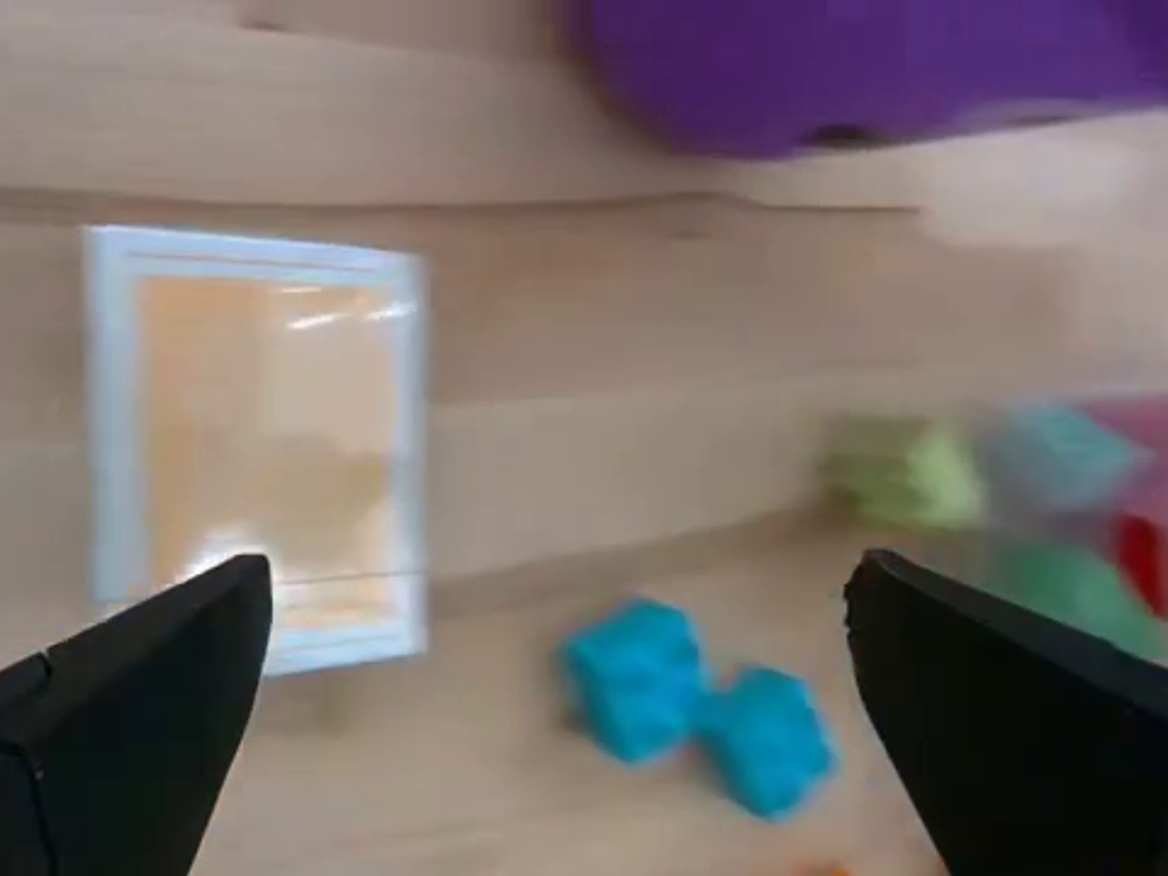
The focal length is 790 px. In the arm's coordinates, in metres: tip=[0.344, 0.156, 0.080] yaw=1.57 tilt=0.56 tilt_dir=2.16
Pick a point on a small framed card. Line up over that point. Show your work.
Small framed card: pixel (259, 439)
Where the gripper would land: (377, 516)
Gap right in the image ≈ -0.026 m
Gap up in the image ≈ 0.018 m
Image right, in the arm's axes = (cos(yaw), sin(yaw)) = (cos(1.57), sin(1.57)) = (0.001, 1.000)
Image up, in the arm's axes = (-sin(yaw), cos(yaw)) = (-1.000, 0.001)
Move = gap right × image right + gap up × image up = -0.026 × (0.001, 1.000) + 0.018 × (-1.000, 0.001) = (-0.018, -0.026) m
New position = tip + move = (0.344, 0.156) + (-0.018, -0.026) = (0.326, 0.130) m
Distance to move = √((-0.018)² + (-0.026)²) = 0.032 m
Lined up before the move (within 0.02 m)? 0.032 ≥ 0.02, so no
